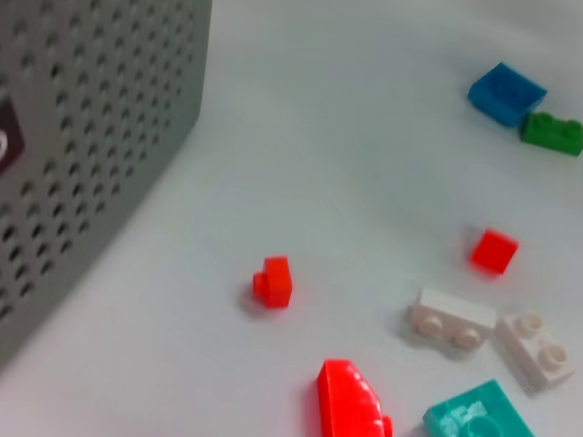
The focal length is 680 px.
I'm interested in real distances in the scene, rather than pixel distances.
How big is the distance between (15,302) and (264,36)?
0.754ft

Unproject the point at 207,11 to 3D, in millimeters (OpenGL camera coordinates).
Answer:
(-34, 84, -280)

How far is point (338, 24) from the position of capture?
41.5cm

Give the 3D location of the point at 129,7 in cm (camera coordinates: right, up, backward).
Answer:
(-5.0, 6.6, -21.5)

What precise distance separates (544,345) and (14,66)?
22.0 cm

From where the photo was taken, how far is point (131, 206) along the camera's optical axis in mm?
284

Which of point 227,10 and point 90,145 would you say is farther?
point 227,10

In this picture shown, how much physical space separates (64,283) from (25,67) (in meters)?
0.099

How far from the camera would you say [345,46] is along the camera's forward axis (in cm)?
40.2

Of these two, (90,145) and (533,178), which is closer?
(90,145)

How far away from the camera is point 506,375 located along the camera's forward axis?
27.8 cm

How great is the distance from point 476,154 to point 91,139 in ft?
0.692

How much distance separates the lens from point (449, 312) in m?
0.275

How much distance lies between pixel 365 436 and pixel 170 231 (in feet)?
0.399

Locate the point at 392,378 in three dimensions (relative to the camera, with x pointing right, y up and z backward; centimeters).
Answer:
(4.0, -6.3, -27.0)

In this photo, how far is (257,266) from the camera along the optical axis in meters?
0.294

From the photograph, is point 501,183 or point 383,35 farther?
point 383,35

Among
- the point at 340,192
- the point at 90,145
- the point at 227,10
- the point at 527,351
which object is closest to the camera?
the point at 90,145

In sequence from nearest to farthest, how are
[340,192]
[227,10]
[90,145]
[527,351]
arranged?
[90,145] → [527,351] → [340,192] → [227,10]

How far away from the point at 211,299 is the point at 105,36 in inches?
4.58

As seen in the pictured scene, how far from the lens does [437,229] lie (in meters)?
0.322

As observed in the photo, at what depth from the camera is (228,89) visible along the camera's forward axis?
363 mm

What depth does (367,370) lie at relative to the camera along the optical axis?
0.887 ft
